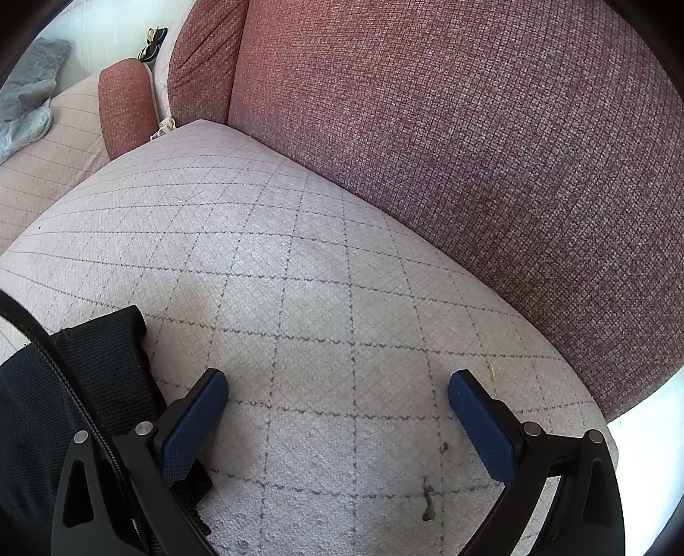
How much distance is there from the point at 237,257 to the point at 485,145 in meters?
0.194

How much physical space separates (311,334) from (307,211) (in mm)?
108

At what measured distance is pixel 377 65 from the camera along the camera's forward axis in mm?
193

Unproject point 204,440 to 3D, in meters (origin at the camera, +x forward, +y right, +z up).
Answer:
(0.077, -0.052, -0.061)

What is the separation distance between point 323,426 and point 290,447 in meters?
0.017

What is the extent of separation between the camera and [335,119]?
0.843ft

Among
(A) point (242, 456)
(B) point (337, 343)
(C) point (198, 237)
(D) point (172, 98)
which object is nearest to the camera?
(A) point (242, 456)

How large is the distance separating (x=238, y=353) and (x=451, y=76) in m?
0.242

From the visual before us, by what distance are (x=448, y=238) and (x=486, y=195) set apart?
0.053 meters

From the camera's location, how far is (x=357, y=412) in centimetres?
10.5

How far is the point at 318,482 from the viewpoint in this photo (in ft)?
0.268

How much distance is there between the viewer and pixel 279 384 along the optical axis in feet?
0.356

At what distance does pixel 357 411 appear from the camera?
10.6 cm

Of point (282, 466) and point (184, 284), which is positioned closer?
point (282, 466)

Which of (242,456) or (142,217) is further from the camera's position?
(142,217)

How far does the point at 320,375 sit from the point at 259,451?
0.045 m

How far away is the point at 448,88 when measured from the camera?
6.37 inches

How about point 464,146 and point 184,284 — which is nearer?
point 184,284

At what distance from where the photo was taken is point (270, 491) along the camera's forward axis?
7.5cm

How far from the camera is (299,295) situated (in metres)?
0.145

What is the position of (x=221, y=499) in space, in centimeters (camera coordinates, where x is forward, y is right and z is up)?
(6.7, -4.6, -8.4)

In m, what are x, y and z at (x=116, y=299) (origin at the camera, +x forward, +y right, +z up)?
(0.119, -0.137, -0.011)

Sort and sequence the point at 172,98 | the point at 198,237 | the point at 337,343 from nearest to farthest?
the point at 337,343
the point at 198,237
the point at 172,98
